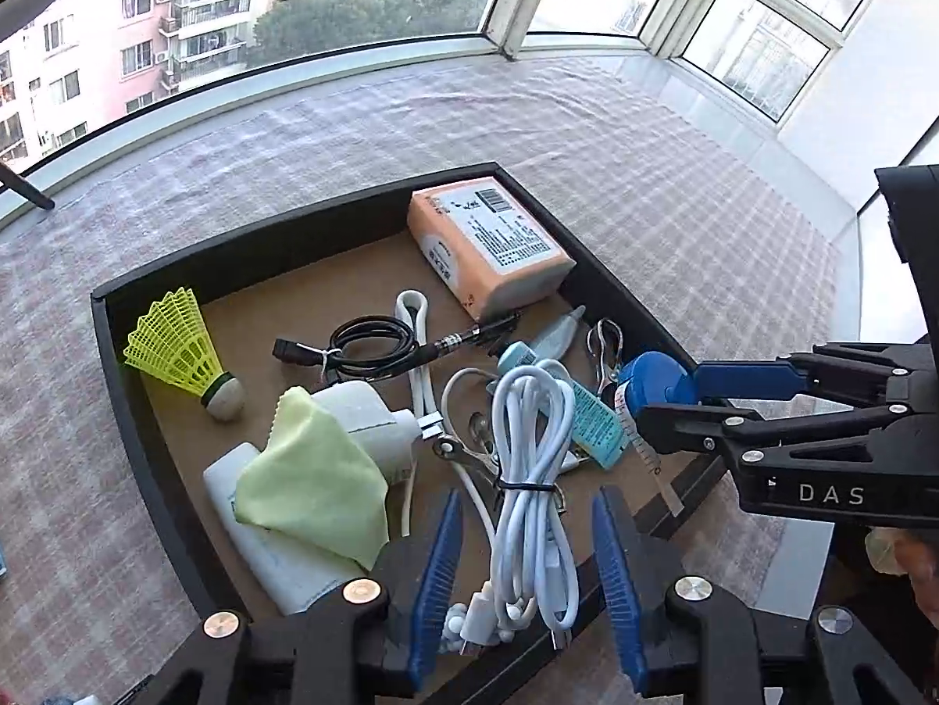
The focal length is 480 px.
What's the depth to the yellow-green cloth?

198mm.

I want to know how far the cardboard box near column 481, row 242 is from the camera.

336mm.

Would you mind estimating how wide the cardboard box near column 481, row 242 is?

121mm.

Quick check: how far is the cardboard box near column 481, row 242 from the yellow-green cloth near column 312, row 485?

210mm.

